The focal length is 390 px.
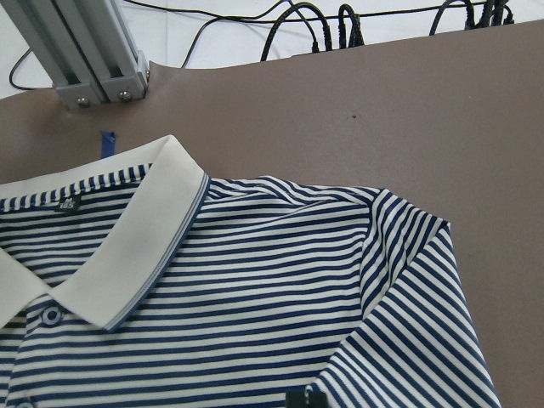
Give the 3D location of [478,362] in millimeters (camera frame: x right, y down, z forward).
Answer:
(91, 71, 173)

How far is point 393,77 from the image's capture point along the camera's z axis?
0.316 meters

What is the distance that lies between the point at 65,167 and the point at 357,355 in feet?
0.788

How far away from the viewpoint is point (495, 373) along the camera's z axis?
0.650ft

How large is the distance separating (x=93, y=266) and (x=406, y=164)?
21.2cm

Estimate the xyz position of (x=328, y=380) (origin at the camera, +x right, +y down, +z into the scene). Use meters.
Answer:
(0.024, 0.076, 0.168)

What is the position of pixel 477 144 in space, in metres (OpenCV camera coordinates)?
(0.143, -0.040, 0.275)

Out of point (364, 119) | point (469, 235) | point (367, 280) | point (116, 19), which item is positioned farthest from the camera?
point (364, 119)

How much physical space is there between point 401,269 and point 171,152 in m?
0.160

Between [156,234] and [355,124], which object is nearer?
[156,234]

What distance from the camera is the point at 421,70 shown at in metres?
0.318

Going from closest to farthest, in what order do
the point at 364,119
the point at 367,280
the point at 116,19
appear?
the point at 367,280, the point at 116,19, the point at 364,119

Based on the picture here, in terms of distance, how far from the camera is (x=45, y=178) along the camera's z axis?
276mm

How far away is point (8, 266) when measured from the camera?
0.782ft

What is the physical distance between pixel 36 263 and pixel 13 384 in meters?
0.073

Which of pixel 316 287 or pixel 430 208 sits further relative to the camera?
pixel 430 208

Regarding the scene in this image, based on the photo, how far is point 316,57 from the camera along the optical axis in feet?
1.098

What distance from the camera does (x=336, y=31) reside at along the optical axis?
51.8 cm

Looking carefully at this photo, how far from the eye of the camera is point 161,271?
233mm

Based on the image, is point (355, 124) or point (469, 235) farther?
point (355, 124)

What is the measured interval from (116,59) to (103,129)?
2.14 inches

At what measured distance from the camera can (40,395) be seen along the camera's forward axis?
20.1 cm

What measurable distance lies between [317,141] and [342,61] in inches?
3.52
